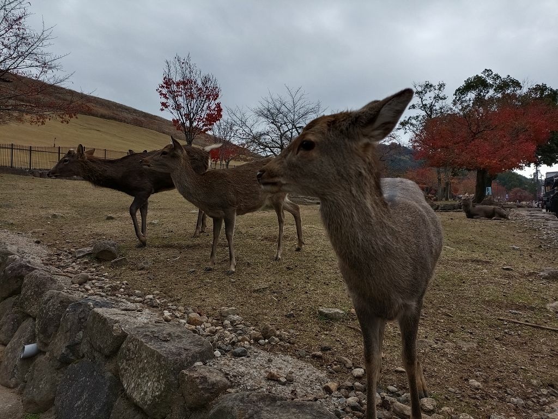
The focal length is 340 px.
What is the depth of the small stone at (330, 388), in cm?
246.1
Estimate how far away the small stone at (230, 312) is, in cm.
369.3
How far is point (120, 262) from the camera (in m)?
5.34
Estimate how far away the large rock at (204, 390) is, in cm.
234.6
